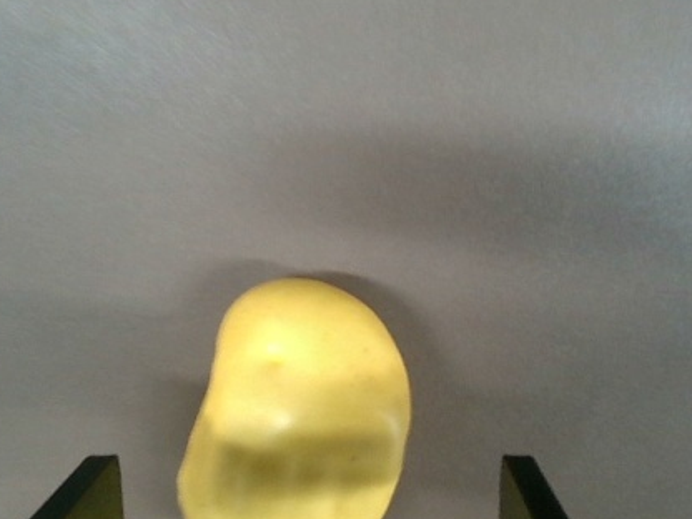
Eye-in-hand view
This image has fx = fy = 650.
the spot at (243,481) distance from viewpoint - 16.7cm
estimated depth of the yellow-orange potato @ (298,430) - 16.3cm
